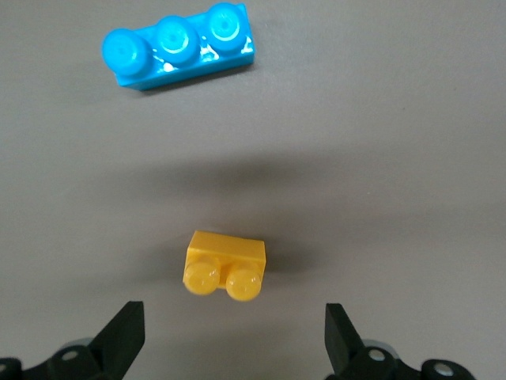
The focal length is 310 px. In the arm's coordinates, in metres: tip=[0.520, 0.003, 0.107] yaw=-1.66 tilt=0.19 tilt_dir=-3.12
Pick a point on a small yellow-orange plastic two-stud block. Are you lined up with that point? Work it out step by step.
Small yellow-orange plastic two-stud block: at (222, 261)
Where the gripper would land: (240, 228)
Error right in the image ≈ -0.014 m
Error up in the image ≈ -0.012 m
Image right, in the arm's axes = (cos(yaw), sin(yaw)) = (cos(-1.66), sin(-1.66)) = (-0.089, -0.996)
Image up, in the arm's axes = (-sin(yaw), cos(yaw)) = (0.996, -0.089)
Move = error right · image right + error up · image up = -0.014 · (-0.089, -0.996) + (-0.012) · (0.996, -0.089) = (-0.011, 0.015) m
Target = tip + move = (0.520, 0.003) + (-0.011, 0.015) = (0.509, 0.018) m
Distance to move = √((-0.011)² + 0.015²) = 0.019 m
Lined up (within 0.02 m)? 0.019 < 0.02, so yes
